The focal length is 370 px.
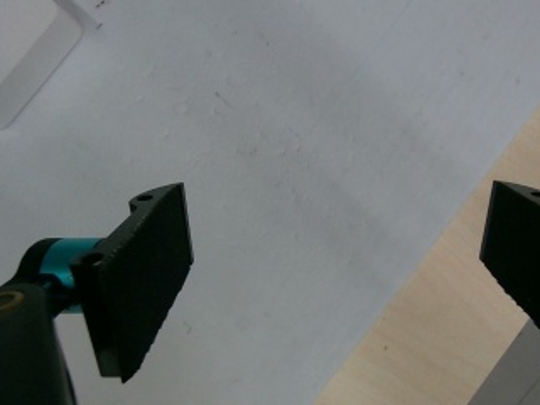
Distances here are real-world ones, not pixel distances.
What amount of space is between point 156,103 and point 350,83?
0.431 feet

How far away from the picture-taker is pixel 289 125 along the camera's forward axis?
250 millimetres

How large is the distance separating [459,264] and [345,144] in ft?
0.45

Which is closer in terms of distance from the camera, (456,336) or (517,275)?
(517,275)

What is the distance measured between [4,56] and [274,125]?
0.513 feet

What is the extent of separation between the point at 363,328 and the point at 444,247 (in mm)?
91

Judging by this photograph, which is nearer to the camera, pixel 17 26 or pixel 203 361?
pixel 17 26

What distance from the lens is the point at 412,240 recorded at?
25.7 centimetres

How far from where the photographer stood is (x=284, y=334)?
257 mm

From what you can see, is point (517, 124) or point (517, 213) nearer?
point (517, 213)

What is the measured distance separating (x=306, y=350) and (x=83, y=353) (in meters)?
0.15

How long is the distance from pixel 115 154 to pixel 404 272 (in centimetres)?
21.4

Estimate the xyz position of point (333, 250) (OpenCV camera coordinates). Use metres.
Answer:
(0.045, 0.034, 0.255)

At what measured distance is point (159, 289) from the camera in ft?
0.28

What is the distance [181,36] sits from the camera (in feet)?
0.81

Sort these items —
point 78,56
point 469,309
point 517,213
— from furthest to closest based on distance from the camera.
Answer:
point 469,309 > point 78,56 > point 517,213

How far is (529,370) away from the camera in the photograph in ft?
3.22

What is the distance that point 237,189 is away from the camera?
0.25 metres

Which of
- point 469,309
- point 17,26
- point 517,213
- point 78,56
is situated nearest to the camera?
point 517,213

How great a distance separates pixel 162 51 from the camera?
0.24m

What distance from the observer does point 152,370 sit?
0.834 feet

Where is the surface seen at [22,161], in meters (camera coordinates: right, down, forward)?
(-0.156, -0.026, 0.245)

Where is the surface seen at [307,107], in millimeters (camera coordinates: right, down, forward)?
(27, -65, 250)
